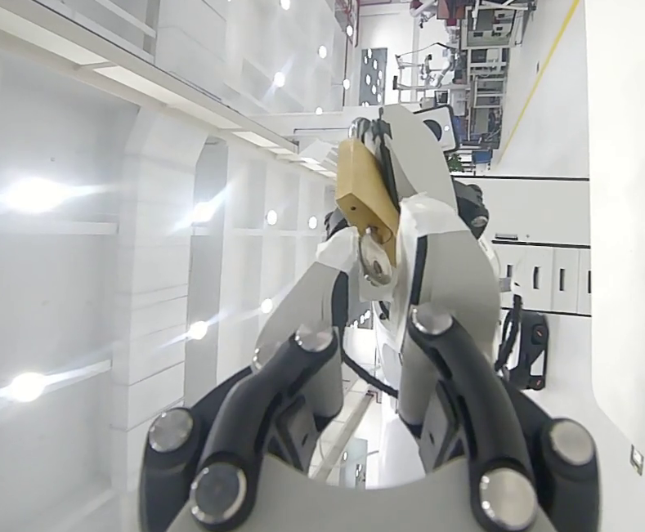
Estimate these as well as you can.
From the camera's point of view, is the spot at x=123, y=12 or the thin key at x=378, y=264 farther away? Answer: spot at x=123, y=12
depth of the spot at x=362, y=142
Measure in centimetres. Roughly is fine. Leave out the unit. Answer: 19
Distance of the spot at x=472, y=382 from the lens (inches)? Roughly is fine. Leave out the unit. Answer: 3
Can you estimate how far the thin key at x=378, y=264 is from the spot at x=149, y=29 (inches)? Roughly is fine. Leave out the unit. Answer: 180
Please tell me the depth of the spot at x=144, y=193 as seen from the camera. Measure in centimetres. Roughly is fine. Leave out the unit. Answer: 389
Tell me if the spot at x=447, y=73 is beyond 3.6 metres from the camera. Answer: Yes.
